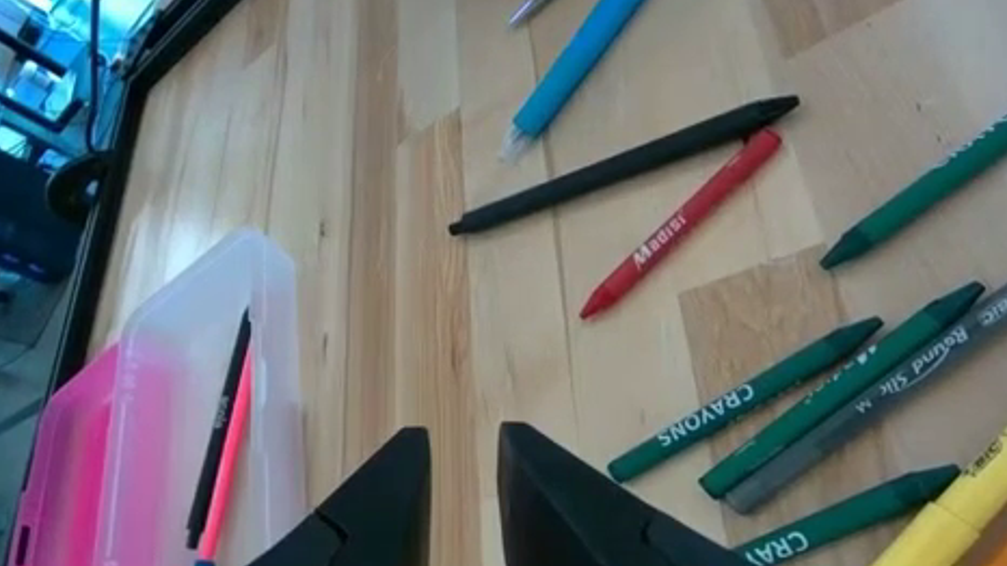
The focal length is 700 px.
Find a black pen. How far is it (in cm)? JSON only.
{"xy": [731, 126], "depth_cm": 23.9}
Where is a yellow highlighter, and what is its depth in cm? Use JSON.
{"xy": [956, 515], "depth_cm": 15.7}
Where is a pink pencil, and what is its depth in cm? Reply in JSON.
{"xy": [227, 478], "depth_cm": 36.4}
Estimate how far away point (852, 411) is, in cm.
18.5
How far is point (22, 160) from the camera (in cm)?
340.2
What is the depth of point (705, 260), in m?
0.235
